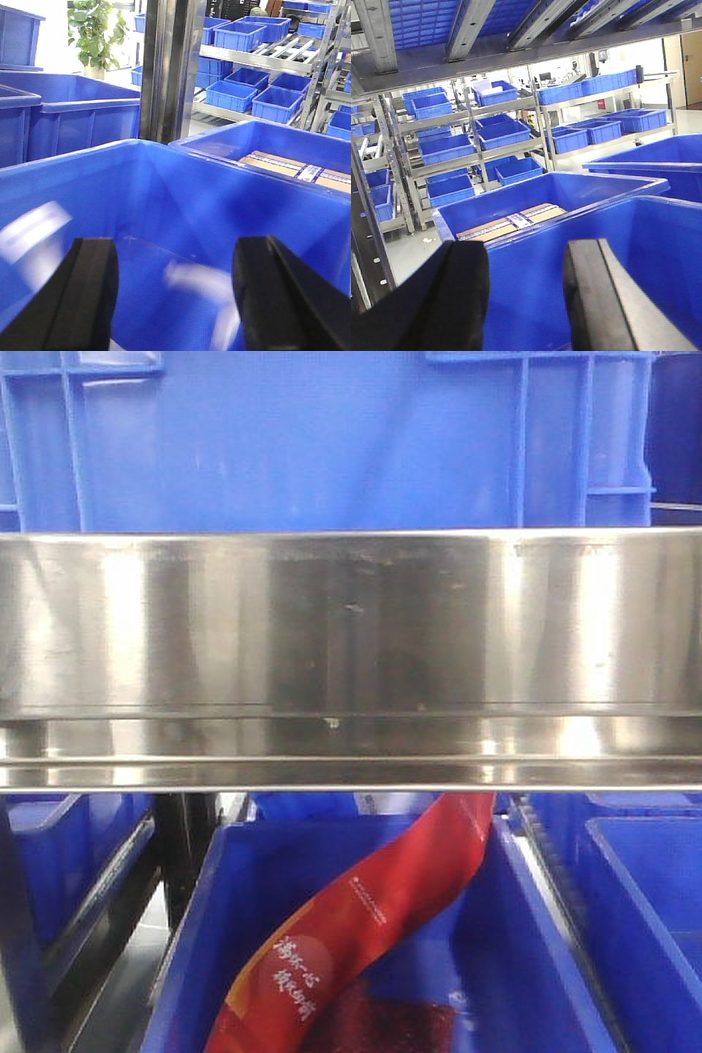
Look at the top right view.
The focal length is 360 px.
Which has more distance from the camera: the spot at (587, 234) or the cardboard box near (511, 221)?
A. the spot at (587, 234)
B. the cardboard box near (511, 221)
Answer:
B.
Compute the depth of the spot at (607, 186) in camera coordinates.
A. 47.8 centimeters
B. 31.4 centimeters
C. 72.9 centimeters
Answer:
C.
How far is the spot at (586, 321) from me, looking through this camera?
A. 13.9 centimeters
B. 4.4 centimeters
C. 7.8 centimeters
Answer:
C.
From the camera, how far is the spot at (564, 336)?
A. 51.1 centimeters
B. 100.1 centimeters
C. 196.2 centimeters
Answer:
A.
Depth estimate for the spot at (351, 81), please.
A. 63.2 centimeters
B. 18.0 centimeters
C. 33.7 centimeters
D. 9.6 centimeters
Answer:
A.
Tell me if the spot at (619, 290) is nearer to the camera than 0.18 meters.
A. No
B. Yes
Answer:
B.
